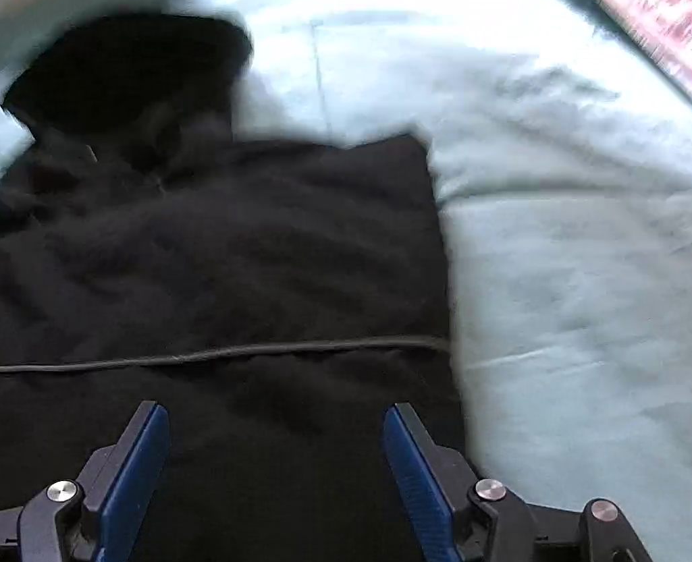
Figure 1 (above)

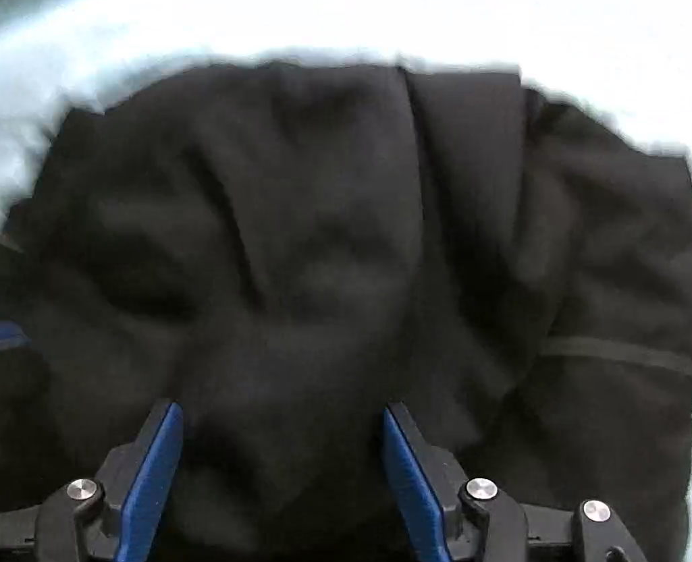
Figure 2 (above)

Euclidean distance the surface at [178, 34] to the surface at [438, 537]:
19.0 inches.
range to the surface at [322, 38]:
13.6 inches.
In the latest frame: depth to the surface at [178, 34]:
14.6 inches.
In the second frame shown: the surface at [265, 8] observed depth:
14.8 inches.
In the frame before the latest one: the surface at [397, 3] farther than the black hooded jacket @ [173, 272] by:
11.0 inches.
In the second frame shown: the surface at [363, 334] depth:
4.8 inches.
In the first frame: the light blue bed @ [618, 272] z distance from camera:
8.8 inches.
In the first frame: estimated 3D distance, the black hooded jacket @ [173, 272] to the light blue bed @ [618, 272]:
10.3 inches.
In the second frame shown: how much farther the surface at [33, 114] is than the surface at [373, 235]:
8.6 inches.
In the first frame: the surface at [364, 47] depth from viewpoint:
15.9 inches.
